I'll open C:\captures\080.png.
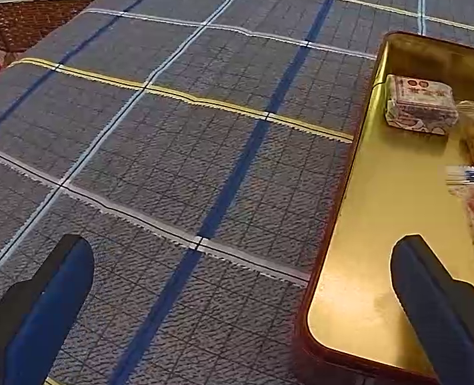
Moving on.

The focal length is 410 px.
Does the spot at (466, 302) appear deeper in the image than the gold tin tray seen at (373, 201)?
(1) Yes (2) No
2
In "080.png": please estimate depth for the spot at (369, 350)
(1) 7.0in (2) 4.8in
1
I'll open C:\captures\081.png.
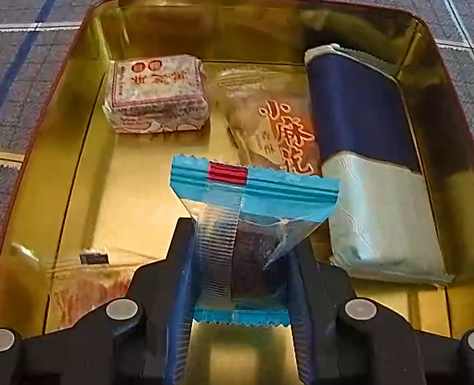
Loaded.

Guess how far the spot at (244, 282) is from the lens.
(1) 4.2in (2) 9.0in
1
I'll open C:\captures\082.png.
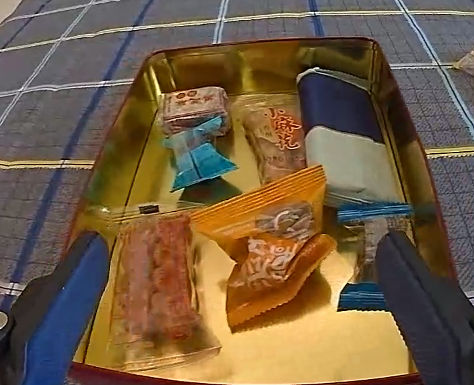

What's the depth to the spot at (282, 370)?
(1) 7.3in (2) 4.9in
1
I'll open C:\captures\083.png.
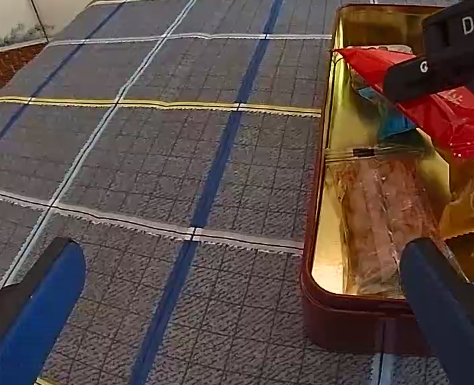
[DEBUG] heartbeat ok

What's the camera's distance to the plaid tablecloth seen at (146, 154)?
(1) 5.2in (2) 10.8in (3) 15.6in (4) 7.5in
2
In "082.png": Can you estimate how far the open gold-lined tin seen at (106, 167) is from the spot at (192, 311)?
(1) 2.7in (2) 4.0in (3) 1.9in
2
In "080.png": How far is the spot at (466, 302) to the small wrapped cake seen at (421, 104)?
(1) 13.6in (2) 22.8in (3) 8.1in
3
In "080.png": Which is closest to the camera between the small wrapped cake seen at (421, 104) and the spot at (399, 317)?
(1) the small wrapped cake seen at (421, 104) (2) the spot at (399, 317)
2
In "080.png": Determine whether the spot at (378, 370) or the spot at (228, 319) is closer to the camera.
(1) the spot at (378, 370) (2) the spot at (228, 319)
1
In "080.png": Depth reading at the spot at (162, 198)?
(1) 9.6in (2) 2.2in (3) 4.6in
1
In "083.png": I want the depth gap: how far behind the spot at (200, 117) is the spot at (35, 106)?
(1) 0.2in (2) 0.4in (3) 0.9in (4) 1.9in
4
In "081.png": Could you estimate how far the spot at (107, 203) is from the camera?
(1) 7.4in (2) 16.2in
1
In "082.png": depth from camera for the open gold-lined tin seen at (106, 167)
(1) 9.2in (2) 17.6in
1
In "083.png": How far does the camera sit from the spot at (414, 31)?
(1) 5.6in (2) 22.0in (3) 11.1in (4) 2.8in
3
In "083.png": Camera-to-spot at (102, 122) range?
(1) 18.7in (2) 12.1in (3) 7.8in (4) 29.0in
2
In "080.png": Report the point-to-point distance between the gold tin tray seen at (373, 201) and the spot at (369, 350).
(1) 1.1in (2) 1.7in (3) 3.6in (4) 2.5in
3
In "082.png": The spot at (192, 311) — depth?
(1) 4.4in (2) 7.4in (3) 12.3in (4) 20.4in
2
